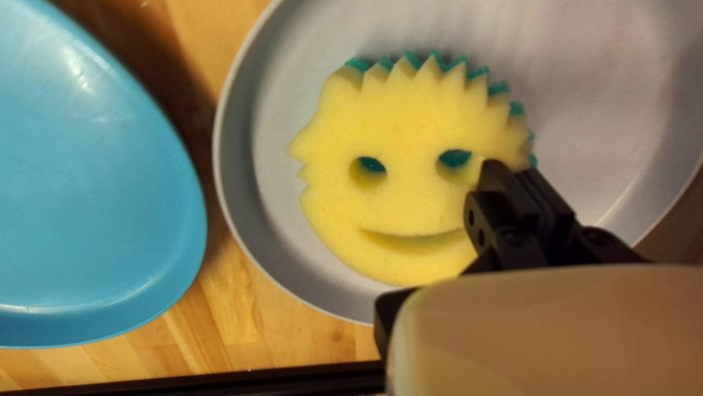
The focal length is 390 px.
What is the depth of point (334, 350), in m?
0.330
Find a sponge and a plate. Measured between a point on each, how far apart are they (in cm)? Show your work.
Sponge: pixel (403, 198), depth ≈ 16.3 cm
Plate: pixel (586, 88), depth ≈ 19.7 cm
Gap in the image plane ≈ 11.2 cm
Depth gap = 19.7 - 16.3 = 3.4 cm
Distance = sqrt(gap in the image plane^2 + depth gap^2) = sqrt(11.2^2 + 3.4^2) = 11.7 cm
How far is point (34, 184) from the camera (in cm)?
20.7
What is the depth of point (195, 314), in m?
0.287
